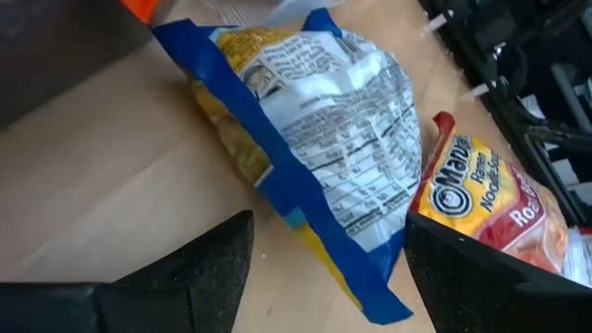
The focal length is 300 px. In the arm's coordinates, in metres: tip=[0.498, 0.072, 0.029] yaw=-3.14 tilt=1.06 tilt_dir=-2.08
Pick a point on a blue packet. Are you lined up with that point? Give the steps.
Blue packet: pixel (314, 147)
Spot straight below the gripper: (326, 221)
Error right in the picture: about -0.019 m
Error up in the picture: about 0.017 m
Picture right, in the arm's axes = (cos(yaw), sin(yaw)) = (cos(-3.14), sin(-3.14)) = (-1.000, -0.002)
Picture up, in the arm's axes = (-sin(yaw), cos(yaw)) = (0.002, -1.000)
Move = error right * picture right + error up * picture up = -0.019 * (-1.000, -0.002) + 0.017 * (0.002, -1.000) = (0.019, -0.017) m
Target = tip + move = (0.498, 0.072) + (0.019, -0.017) = (0.517, 0.055) m
Distance to move = sqrt(0.019^2 + (-0.017)^2) = 0.025 m
Lined up (within 0.02 m)? 0.025 >= 0.02, so no
